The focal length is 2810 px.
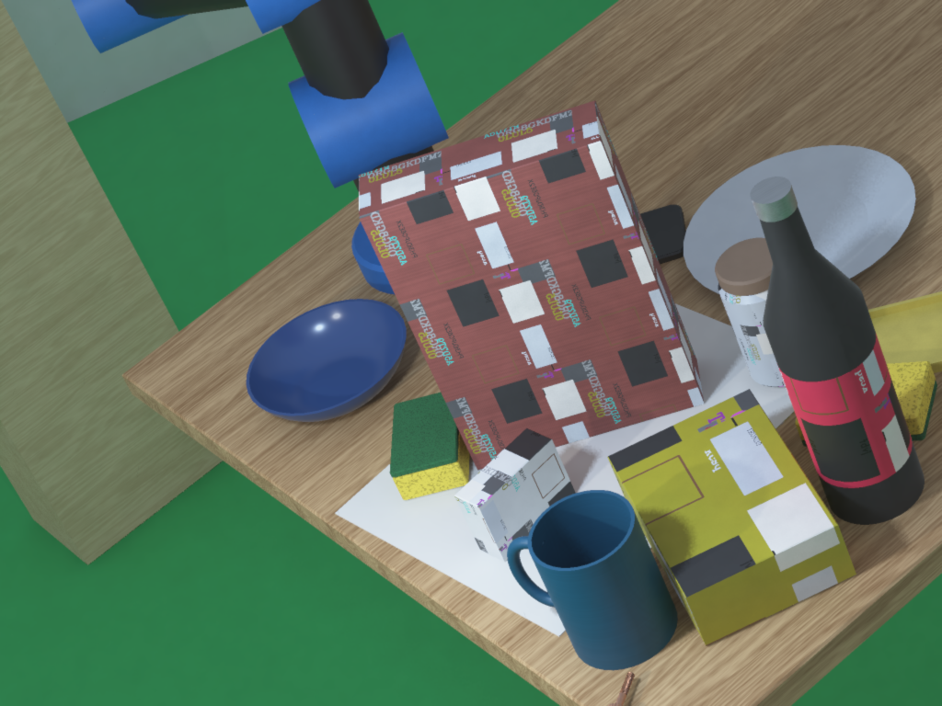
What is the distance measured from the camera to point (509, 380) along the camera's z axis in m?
2.286

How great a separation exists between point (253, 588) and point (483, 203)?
1.667 meters

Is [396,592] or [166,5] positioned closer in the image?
[166,5]

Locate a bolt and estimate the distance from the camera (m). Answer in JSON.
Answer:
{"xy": [624, 689], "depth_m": 2.084}

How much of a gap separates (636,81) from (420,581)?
2.149 feet

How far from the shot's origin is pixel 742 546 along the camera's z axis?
208.8 cm

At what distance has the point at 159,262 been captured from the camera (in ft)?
14.549

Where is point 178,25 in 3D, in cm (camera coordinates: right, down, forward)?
(-49.9, -56.1, 481.1)

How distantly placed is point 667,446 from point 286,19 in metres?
0.524

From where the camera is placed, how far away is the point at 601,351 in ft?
7.453

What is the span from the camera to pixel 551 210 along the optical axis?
7.163 feet

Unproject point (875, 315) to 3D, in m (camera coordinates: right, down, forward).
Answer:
(0.333, -0.031, 2.314)

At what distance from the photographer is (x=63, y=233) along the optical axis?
370.2 centimetres

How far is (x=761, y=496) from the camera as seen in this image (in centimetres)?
212.1

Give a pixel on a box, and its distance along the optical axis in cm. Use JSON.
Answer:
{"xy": [731, 517], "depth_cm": 211.6}

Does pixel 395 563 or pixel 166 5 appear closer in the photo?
pixel 395 563

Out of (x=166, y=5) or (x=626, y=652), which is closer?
(x=626, y=652)

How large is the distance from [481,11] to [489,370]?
96.96 inches

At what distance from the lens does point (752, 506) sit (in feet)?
6.945
